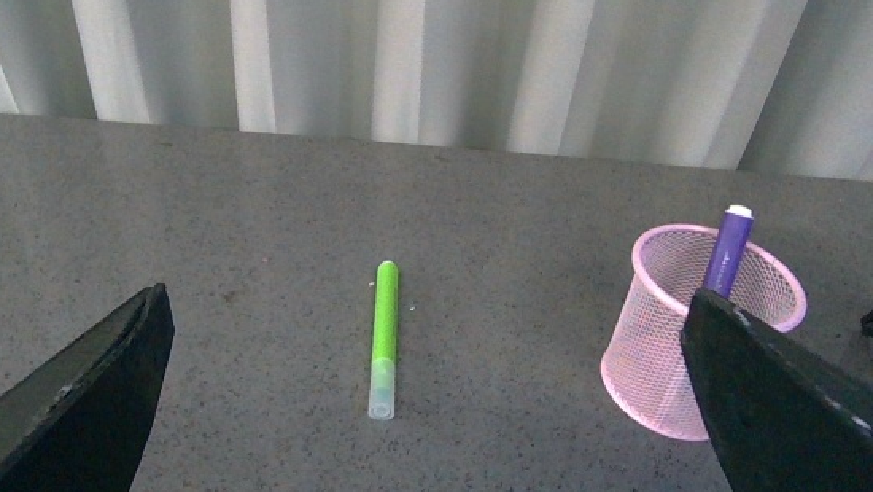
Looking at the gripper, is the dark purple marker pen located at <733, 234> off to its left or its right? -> Right
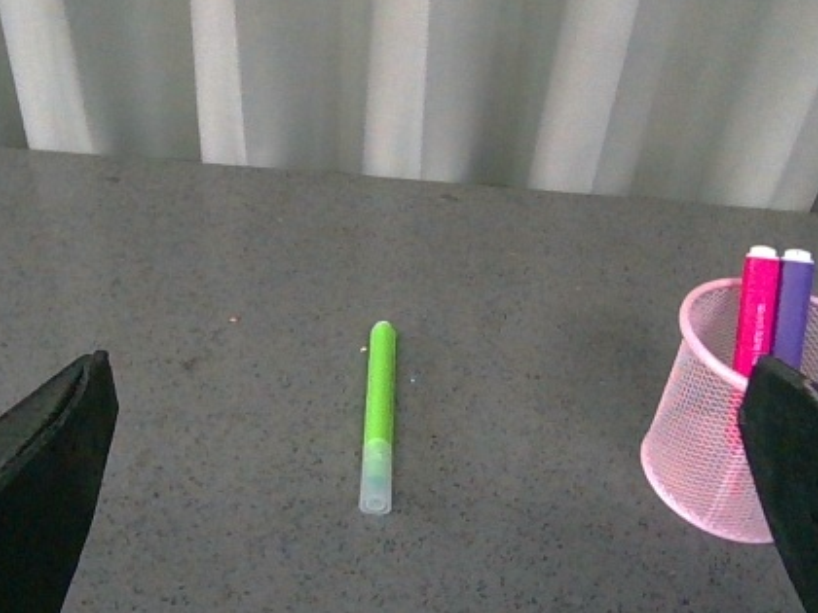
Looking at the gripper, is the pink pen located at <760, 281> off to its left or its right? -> Right
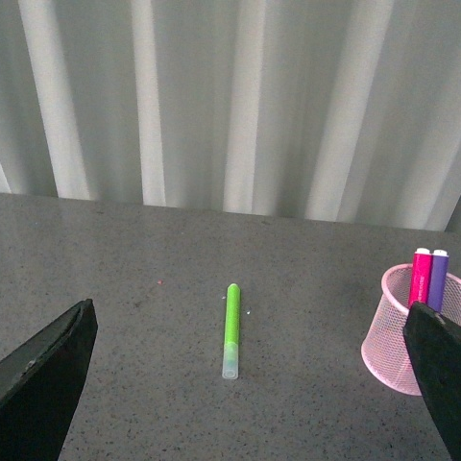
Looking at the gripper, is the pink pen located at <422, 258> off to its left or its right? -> Right
